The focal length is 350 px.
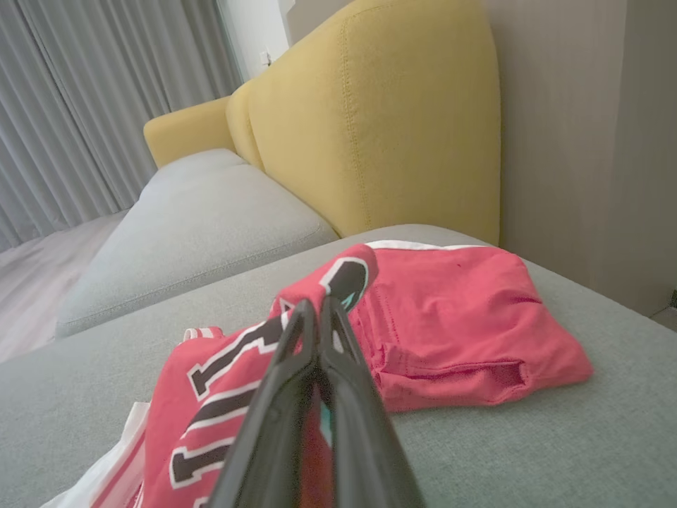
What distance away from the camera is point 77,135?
118.54 inches

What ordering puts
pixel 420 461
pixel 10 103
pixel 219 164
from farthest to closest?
1. pixel 10 103
2. pixel 219 164
3. pixel 420 461

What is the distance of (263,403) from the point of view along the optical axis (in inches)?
2.61

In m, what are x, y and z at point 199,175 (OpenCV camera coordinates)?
(-0.579, -0.326, 1.438)

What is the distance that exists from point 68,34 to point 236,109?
2228mm

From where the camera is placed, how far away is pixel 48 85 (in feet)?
9.261

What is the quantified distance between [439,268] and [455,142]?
0.405 meters

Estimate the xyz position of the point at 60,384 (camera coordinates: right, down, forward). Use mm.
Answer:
(-267, 125, 303)

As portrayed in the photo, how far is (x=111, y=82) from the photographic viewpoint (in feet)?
9.815

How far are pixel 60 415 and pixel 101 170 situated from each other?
3.633 m

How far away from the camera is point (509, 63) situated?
0.639 m

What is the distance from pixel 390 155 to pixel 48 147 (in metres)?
3.639

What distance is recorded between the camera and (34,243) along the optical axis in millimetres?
2928

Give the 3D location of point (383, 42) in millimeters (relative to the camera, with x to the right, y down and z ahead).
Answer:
(67, -313, 545)

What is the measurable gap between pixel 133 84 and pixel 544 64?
349.1 centimetres

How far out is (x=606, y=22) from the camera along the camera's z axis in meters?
0.494

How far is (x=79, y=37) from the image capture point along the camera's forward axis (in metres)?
2.808

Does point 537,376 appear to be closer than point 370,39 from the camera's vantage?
Yes

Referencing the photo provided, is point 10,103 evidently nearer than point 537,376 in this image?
No

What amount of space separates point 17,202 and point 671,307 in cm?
433.3

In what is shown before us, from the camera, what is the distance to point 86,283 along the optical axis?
643 millimetres

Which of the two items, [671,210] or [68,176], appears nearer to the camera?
[671,210]

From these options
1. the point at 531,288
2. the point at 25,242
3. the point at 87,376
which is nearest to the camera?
the point at 531,288
